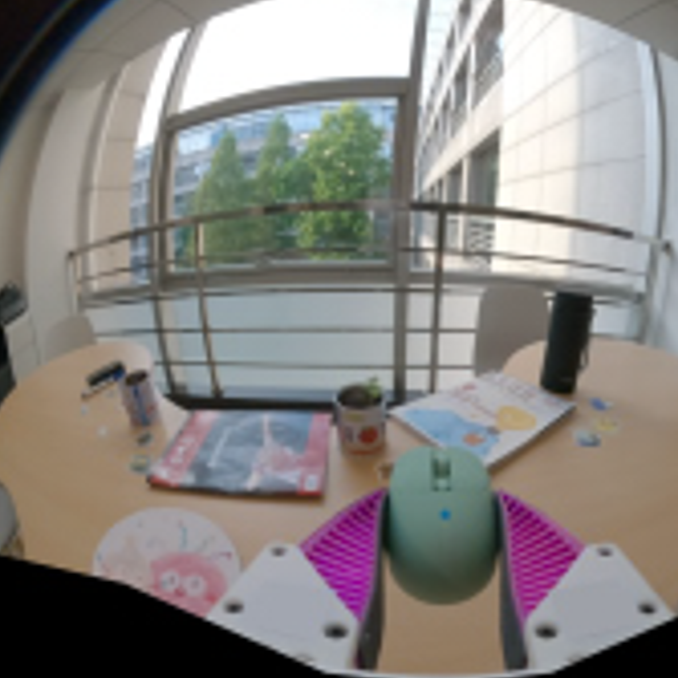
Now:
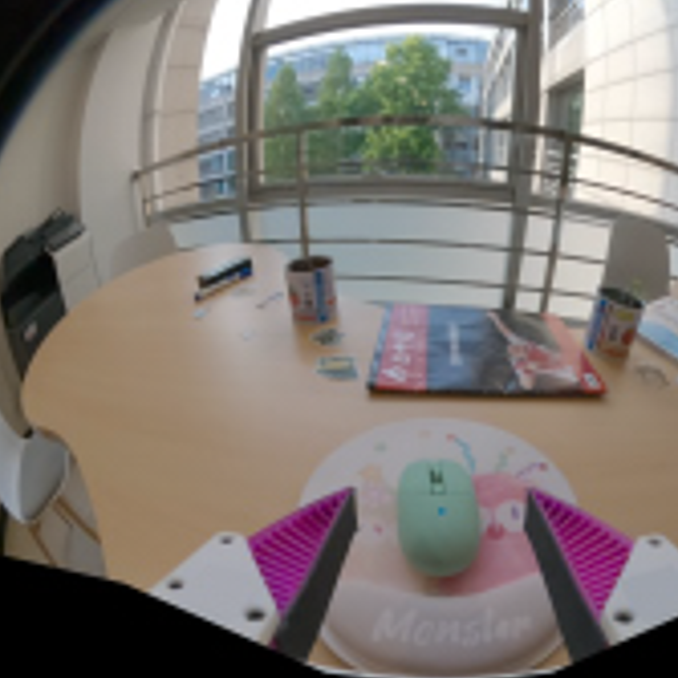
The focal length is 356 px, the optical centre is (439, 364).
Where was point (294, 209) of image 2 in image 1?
[196, 298]
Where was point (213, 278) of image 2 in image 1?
[95, 379]
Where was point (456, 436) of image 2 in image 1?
[182, 523]
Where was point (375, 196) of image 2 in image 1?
[265, 286]
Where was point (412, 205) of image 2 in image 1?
[298, 292]
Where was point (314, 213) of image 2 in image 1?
[212, 302]
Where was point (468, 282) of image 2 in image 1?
[357, 364]
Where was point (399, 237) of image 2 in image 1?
[289, 324]
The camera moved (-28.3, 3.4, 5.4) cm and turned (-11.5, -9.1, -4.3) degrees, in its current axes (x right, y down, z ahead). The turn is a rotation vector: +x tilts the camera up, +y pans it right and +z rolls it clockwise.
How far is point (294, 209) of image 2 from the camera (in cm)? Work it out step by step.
Match in image 1: (196, 298)
Lens distortion: too large to triangulate
Depth by eye ≈ 168.3 cm
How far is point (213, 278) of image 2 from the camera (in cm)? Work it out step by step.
Match in image 1: (95, 379)
Lens distortion: too large to triangulate
Depth by eye ≈ 59.2 cm
